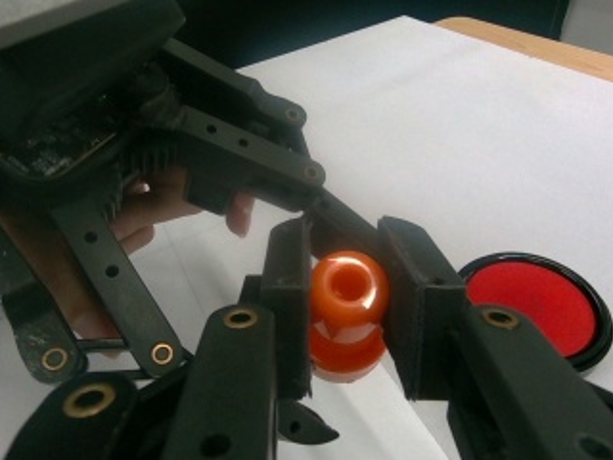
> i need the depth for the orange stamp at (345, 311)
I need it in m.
0.082 m
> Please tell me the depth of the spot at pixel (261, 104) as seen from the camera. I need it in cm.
13.8 cm
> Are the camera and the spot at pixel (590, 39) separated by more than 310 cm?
no
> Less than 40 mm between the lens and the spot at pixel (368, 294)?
no
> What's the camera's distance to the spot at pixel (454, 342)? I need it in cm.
7.0 cm
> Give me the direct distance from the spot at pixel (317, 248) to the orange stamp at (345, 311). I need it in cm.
6.2 cm
